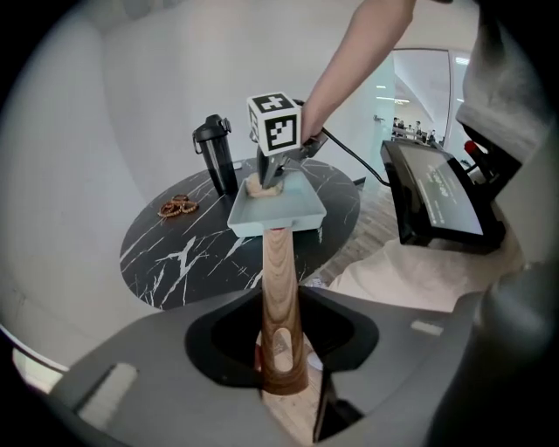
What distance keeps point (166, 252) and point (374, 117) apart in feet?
7.287

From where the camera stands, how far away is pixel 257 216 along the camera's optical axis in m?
0.272

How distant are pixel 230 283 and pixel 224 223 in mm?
144

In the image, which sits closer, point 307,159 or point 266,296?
point 266,296

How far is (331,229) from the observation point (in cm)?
22.2

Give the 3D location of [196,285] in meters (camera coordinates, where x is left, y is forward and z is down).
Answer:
(0.120, 0.164, 0.091)

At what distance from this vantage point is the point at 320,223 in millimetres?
214

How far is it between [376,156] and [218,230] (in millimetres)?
2133

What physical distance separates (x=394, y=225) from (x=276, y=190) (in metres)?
1.455

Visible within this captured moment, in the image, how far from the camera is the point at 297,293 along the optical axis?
9.8 centimetres

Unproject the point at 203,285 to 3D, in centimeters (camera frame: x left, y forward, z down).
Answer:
(10.8, 16.3, 9.0)

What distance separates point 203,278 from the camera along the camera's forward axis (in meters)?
0.172

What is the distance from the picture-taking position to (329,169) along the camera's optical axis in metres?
0.451

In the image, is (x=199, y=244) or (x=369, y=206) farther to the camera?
(x=369, y=206)

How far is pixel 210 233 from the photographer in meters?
0.249

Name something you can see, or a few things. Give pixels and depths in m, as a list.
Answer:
- handle [280, 280]: 0.105 m

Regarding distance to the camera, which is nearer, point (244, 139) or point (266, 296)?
point (266, 296)

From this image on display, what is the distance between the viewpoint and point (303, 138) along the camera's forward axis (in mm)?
213
